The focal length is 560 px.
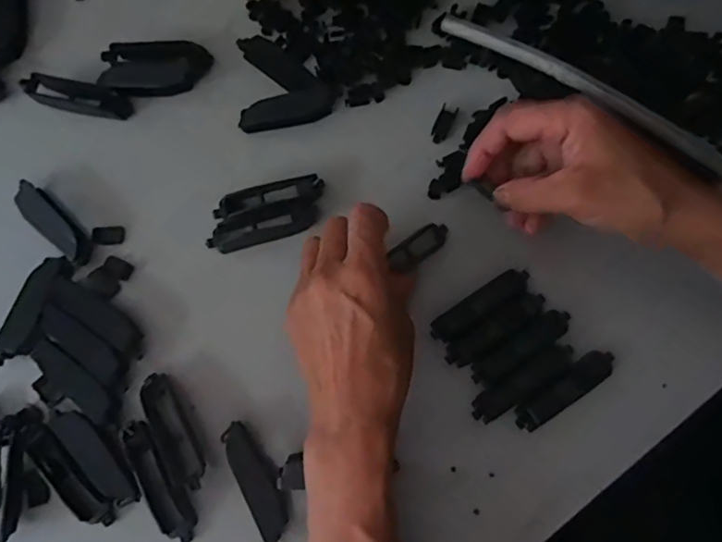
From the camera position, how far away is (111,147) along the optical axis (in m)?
0.412

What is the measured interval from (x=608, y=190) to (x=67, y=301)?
330 mm

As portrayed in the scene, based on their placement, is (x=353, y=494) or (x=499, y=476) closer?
(x=353, y=494)

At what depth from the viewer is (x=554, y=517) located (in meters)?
0.330

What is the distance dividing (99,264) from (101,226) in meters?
0.028

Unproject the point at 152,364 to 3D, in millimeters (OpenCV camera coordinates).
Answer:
(-132, 60, 357)

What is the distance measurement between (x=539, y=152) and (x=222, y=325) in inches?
9.15

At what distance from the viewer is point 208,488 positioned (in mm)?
337

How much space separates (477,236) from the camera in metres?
0.377

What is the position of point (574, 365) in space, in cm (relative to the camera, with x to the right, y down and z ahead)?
(13.5, 6.0, 34.8)

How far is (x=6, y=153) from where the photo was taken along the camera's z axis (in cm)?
41.4

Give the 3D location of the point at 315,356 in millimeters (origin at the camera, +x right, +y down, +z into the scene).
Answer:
(-24, 46, 303)

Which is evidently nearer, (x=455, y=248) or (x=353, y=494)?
(x=353, y=494)

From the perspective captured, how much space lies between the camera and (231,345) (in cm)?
36.7

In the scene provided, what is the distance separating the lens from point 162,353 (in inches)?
14.18

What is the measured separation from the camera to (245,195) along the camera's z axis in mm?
384

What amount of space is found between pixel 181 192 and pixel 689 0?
1.362 feet

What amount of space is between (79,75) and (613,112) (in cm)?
38.6

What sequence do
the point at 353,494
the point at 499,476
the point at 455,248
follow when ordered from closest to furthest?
the point at 353,494
the point at 499,476
the point at 455,248

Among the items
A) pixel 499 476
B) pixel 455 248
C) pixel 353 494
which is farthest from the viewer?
pixel 455 248

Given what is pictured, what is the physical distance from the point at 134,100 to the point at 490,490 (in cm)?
36.7

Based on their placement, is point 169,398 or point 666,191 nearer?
point 666,191

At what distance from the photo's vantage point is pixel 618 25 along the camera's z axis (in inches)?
16.52
